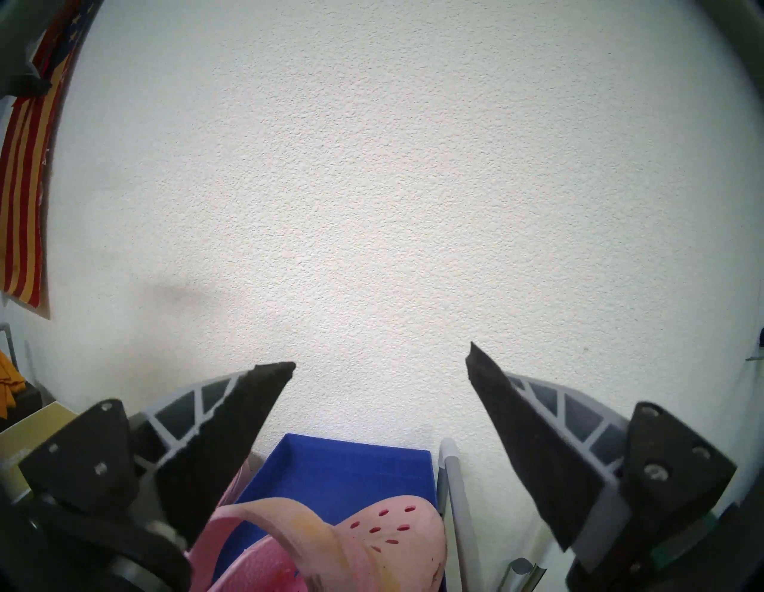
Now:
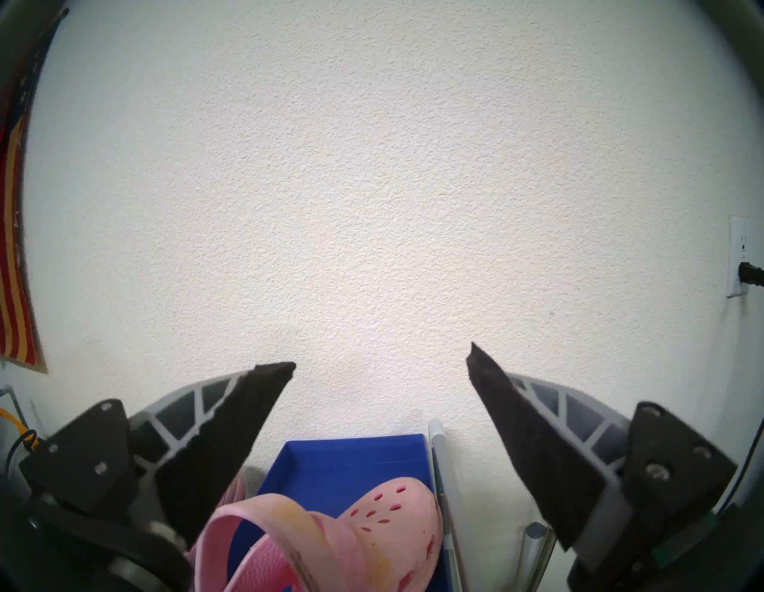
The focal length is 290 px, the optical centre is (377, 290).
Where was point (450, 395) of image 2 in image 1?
[466, 416]
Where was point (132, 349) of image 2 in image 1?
[143, 310]
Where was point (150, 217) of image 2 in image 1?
[188, 178]
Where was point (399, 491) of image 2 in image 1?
[407, 510]
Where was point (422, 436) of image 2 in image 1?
[428, 453]
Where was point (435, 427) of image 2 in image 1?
[449, 448]
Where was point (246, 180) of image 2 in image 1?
[296, 157]
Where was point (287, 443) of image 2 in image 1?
[286, 435]
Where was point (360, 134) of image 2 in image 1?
[423, 130]
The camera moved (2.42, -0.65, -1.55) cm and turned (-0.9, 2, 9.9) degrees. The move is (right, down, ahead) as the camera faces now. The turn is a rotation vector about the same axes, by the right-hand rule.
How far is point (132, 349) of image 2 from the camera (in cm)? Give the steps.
Match in image 1: (143, 310)
Lens distortion: too large to triangulate
Estimated depth ≈ 35.5 cm
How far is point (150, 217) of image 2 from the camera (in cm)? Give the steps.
Match in image 1: (188, 178)
Lens distortion: too large to triangulate
Estimated depth ≈ 31.9 cm
